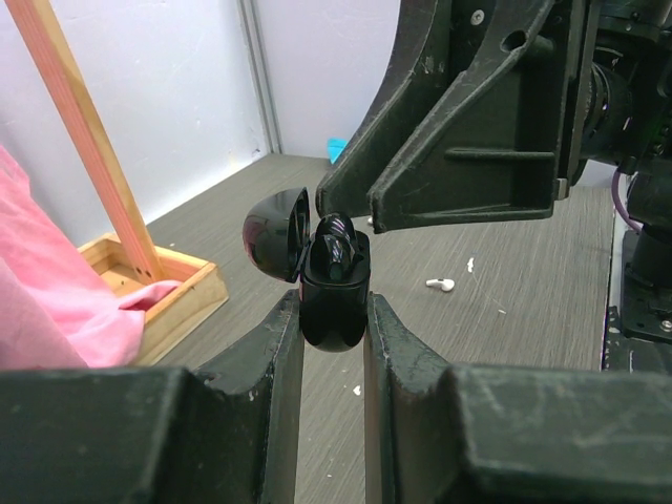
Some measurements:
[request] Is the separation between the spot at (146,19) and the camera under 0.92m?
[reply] Yes.
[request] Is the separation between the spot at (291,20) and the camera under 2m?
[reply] Yes.
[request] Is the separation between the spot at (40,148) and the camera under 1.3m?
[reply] Yes.
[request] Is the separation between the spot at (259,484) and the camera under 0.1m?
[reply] Yes.
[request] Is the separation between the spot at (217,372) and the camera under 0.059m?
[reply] No.
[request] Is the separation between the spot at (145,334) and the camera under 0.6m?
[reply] Yes.
